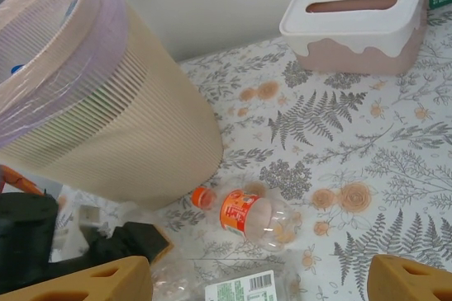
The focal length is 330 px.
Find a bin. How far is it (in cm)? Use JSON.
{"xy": [100, 122], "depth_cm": 37.2}
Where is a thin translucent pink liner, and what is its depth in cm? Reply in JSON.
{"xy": [34, 39], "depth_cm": 50.2}
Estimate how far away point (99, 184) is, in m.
0.458
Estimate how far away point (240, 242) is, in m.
0.453
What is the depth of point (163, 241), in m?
0.383
